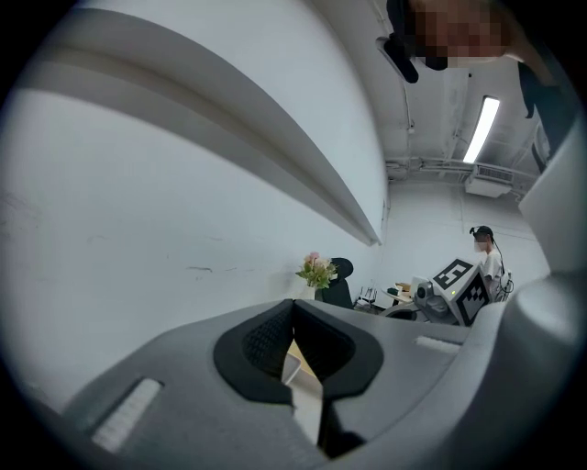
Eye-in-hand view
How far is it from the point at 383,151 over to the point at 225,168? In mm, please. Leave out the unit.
3197
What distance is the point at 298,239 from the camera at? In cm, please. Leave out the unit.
74.7
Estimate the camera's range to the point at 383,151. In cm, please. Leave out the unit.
232.3
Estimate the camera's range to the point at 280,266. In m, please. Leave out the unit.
0.654
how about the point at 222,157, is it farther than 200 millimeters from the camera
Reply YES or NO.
YES
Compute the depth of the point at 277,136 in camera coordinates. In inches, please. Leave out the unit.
18.5
